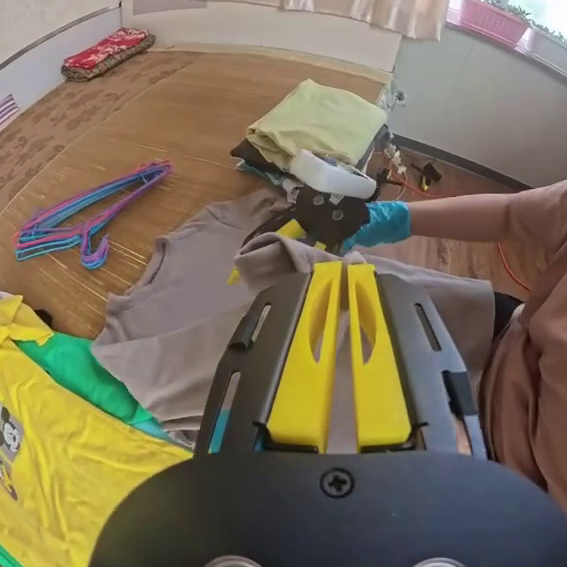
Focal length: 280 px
The estimated depth of the spot at pixel x=121, y=399 from the camera is 18 inches.
Along the camera's viewing axis, the spot at pixel x=435, y=362 is 3 inches out.
Relative to the camera, the spot at pixel x=447, y=170 sits at a depth of 64 inches.
